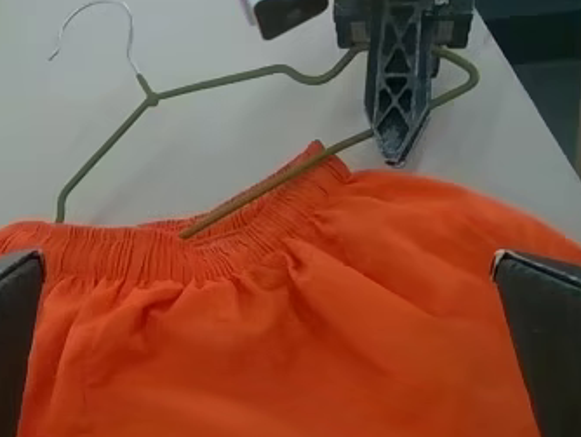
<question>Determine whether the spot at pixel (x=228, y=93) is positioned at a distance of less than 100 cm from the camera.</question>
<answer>Yes.</answer>
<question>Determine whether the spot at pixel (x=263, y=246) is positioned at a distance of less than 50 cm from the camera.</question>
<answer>Yes.</answer>
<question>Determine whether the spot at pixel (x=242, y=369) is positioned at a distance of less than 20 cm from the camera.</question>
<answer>No.</answer>
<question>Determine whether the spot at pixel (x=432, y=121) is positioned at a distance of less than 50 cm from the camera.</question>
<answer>Yes.</answer>
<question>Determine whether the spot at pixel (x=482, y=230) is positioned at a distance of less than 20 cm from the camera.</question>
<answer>No.</answer>
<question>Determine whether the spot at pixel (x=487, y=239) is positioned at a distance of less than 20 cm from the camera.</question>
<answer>No.</answer>
